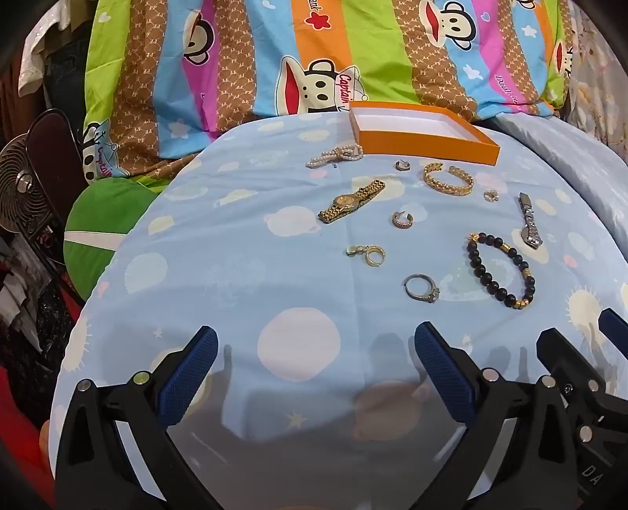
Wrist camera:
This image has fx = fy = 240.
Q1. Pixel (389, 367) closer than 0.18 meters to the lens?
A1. yep

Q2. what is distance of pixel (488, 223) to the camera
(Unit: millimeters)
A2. 178 millimeters

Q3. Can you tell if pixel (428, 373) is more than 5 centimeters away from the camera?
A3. yep

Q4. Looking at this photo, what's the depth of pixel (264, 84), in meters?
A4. 0.470 meters

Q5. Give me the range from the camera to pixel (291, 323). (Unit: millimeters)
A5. 139 millimeters

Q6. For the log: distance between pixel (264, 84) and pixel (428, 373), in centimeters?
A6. 62.5 centimeters

